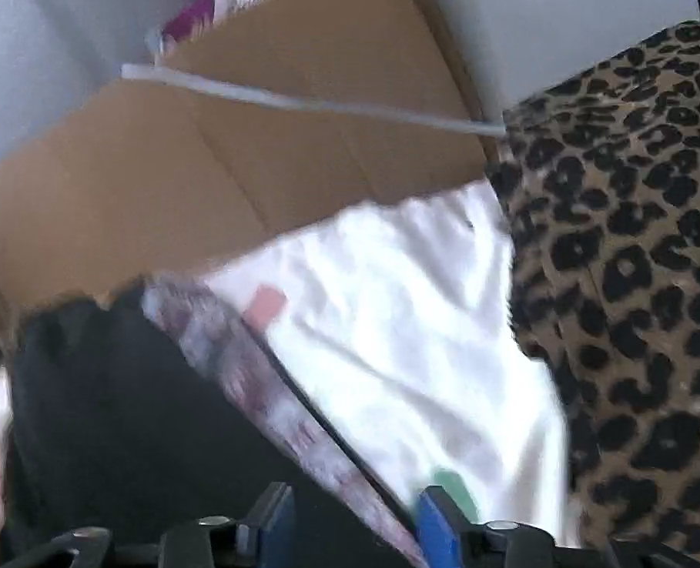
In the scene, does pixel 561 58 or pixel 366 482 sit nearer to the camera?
pixel 366 482

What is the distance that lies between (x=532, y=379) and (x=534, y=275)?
60 millimetres

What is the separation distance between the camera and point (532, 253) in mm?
253

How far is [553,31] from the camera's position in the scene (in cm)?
38.6

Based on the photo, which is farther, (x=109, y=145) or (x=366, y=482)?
(x=109, y=145)

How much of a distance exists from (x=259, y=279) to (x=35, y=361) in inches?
8.45

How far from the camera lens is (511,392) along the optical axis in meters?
0.28

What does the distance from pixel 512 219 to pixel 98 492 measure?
0.31 metres

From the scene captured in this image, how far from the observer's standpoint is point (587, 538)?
0.20m

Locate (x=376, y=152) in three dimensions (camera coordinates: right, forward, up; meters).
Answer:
(0.022, 0.482, 0.113)

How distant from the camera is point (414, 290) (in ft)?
1.23

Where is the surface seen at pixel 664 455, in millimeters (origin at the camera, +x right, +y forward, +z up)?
(116, 181, -60)

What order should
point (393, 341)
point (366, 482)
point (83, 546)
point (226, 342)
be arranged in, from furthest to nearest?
point (226, 342), point (393, 341), point (366, 482), point (83, 546)

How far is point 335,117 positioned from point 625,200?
0.934ft

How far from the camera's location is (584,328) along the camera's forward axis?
212 millimetres

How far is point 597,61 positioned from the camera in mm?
391

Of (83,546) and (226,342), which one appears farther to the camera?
(226,342)

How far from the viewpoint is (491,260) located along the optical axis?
1.181 feet

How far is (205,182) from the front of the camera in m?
0.55

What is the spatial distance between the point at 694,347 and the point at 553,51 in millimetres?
292

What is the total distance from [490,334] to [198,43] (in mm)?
330

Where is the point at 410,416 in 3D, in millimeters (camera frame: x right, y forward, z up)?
(32, 294, -70)

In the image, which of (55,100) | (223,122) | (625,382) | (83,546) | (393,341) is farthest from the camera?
(55,100)
